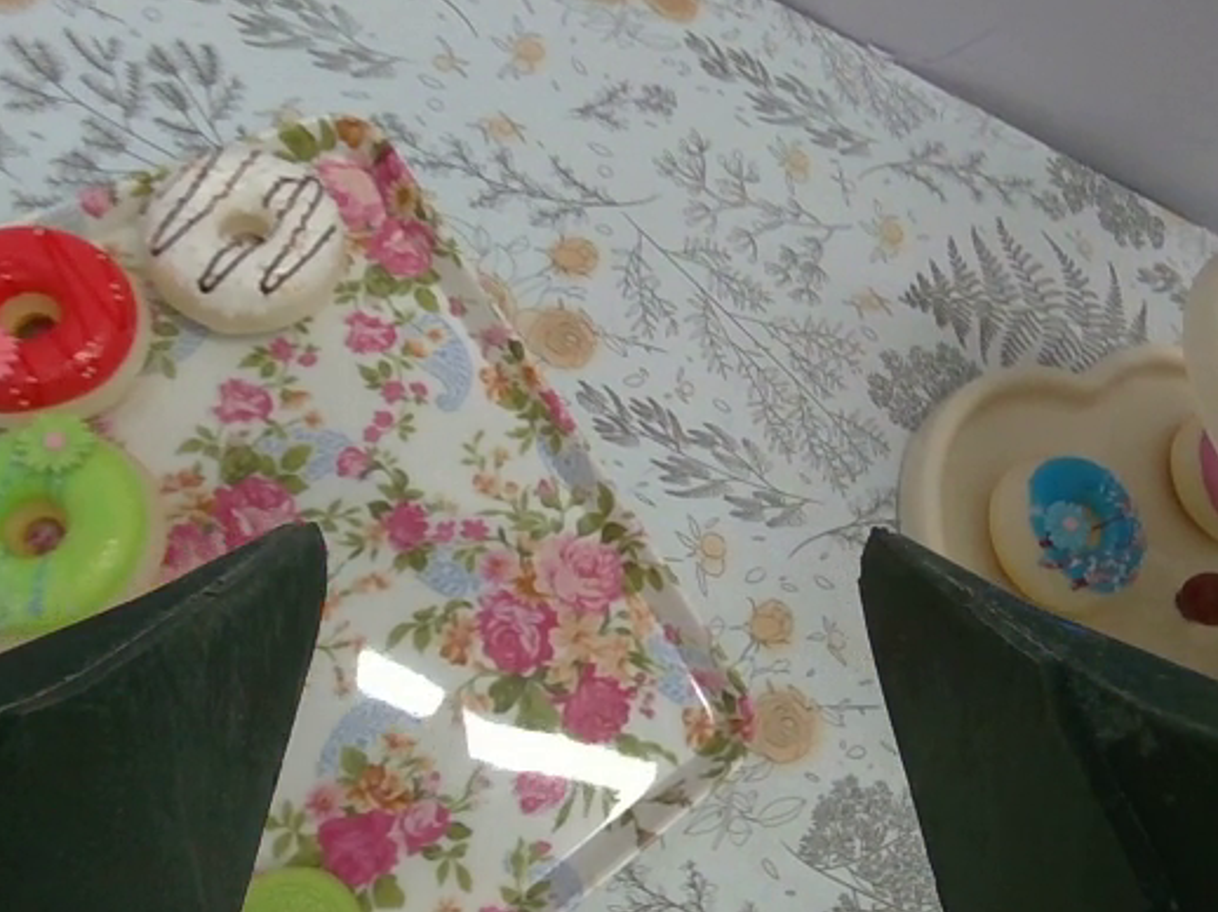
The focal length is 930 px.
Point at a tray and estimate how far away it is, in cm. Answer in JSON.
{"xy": [523, 703], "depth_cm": 32.6}
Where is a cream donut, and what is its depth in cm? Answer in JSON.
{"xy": [248, 245], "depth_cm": 32.0}
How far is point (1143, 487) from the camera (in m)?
0.441
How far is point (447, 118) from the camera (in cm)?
39.7
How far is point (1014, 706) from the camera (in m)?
0.096
